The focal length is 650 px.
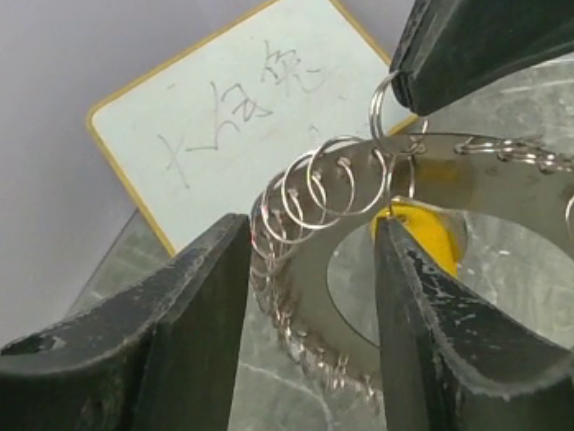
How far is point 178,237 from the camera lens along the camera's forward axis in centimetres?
63.3

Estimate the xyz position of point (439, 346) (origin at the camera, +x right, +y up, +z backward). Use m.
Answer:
(0.018, -0.016, -0.078)

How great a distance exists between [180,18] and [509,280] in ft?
1.820

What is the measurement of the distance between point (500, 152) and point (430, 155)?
0.058 ft

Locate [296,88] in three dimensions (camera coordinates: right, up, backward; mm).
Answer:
(11, 135, -673)

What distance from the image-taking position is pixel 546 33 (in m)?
0.167

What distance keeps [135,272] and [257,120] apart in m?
0.205

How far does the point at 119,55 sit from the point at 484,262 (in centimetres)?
48.6

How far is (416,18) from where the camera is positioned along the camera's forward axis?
0.161 metres

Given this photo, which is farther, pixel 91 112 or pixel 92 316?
pixel 91 112

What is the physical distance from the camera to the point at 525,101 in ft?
2.099

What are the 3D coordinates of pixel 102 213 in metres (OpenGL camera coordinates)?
(-0.209, 0.004, -0.756)

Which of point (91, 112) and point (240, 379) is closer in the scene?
point (240, 379)

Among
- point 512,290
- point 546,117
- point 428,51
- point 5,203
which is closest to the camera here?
point 428,51

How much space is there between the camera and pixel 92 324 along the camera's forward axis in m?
0.089

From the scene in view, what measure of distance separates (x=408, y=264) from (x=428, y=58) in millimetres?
65

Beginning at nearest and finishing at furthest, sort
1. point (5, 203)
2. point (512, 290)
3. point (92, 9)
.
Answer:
1. point (512, 290)
2. point (5, 203)
3. point (92, 9)

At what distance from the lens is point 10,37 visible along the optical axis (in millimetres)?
645

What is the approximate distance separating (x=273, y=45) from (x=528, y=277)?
365 millimetres

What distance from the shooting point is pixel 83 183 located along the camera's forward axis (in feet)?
2.398

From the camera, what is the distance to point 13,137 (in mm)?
656

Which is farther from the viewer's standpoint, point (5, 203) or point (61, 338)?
point (5, 203)

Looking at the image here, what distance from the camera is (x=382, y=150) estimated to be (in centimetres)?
16.6
